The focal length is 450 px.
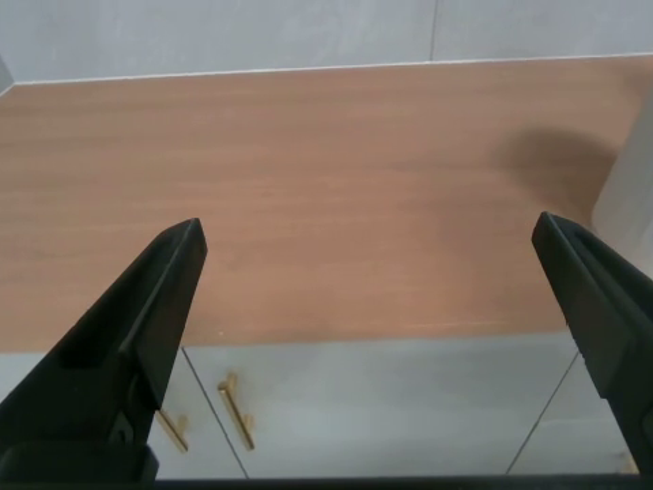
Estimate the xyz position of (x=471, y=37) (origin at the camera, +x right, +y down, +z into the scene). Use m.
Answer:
(0.265, -0.378, 0.789)

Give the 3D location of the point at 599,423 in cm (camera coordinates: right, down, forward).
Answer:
(38.8, 25.4, 60.1)

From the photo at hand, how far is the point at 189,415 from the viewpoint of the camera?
1.674 ft

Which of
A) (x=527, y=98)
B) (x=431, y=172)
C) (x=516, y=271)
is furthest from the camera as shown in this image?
(x=527, y=98)

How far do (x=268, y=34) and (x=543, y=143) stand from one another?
0.500 m

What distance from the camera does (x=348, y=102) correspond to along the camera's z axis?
2.354ft

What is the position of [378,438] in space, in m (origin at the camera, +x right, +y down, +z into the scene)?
(0.074, 0.268, 0.602)

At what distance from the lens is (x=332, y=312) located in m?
0.411

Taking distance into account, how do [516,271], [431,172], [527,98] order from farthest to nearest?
[527,98], [431,172], [516,271]

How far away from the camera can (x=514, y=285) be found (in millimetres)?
422

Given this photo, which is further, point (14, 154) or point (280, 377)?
point (14, 154)

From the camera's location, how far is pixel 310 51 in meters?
0.803

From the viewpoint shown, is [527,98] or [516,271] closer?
[516,271]

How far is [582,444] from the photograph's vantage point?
66.2 centimetres

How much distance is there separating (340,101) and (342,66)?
142 mm

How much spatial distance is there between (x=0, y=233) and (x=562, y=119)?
0.773m

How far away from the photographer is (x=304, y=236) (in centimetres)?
48.8

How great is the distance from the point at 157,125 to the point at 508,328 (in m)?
0.583

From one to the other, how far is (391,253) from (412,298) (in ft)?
0.207

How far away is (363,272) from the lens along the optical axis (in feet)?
1.461

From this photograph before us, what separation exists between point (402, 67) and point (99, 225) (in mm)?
590

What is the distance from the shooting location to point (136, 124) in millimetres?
697

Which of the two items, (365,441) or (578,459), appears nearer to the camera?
(365,441)
